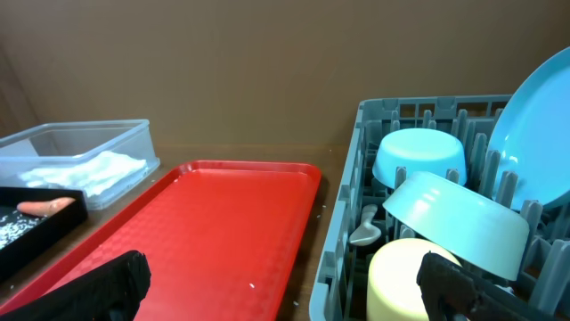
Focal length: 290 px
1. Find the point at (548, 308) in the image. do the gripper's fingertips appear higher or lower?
Higher
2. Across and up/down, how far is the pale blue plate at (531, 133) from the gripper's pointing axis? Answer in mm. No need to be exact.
313 millimetres right / 48 millimetres down
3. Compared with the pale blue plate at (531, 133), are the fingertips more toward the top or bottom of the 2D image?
Bottom
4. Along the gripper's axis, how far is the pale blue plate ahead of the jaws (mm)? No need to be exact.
About 273 millimetres
